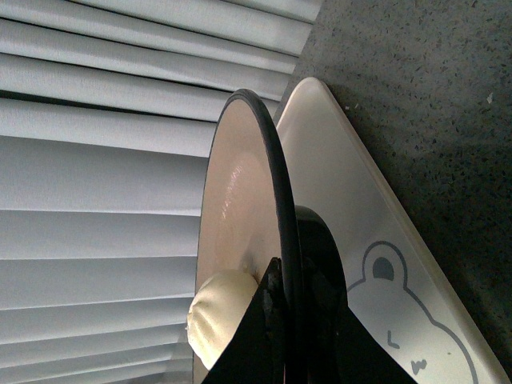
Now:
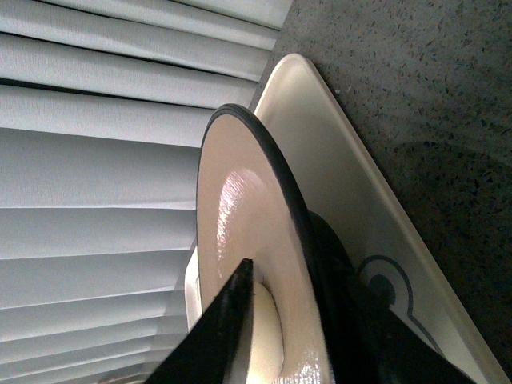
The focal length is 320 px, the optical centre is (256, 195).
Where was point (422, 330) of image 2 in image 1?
[414, 297]
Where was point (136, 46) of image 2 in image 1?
[177, 71]
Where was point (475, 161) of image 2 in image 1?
[452, 159]
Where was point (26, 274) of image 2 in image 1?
[64, 274]
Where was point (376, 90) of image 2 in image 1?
[378, 106]
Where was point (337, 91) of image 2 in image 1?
[346, 108]
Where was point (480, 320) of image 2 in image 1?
[457, 283]
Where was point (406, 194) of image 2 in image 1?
[401, 189]
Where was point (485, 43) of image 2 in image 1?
[456, 69]
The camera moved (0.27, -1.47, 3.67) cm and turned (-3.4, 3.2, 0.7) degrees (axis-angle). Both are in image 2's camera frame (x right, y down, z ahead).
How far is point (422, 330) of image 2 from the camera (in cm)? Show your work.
Same point in image 1: (414, 297)
Lens distortion: small
Corrected for the turn = (414, 297) rotated by (3.4, -3.2, -0.7) degrees = (391, 272)
Parallax in y = 272 - 330 = -58 px
Pixels from centre = 272 - 195 = 77 px
Depth = (focal length * move down - pixels from centre * move ahead) / parallax = (320 * (-1.47) - 77 * 3.67) / (-58) = (-470.4 - 282.59) / (-58) = -752.99 / (-58) = 13.0 cm
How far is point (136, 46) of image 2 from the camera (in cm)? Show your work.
Same point in image 1: (177, 71)
Lens distortion: small
Corrected for the turn = (177, 71) rotated by (3.4, -3.2, -0.7) degrees = (154, 48)
Parallax in x = 154 - 136 = 18 px
Pixels from centre = 154 - 256 = -102 px
Depth = (focal length * move right - pixels from centre * move ahead) / parallax = (320 * 0.27 - (-102) * 3.67) / 18 = (86.4 - (-374.34)) / 18 = 460.74 / 18 = 25.6 cm
